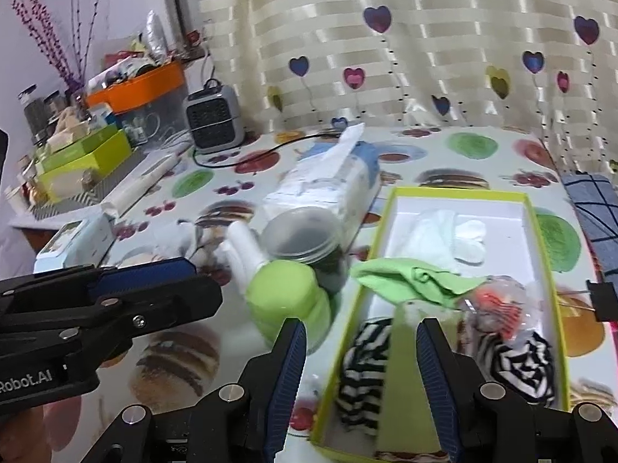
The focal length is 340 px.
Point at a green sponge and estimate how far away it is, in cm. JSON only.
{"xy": [286, 295], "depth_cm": 22.7}
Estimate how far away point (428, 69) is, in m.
0.635
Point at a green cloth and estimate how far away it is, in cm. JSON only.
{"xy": [415, 278], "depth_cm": 23.1}
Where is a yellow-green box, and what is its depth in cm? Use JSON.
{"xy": [548, 284], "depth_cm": 24.0}
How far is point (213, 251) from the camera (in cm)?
37.8
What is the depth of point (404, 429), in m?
0.166
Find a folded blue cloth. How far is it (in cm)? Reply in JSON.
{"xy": [605, 226], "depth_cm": 55.7}
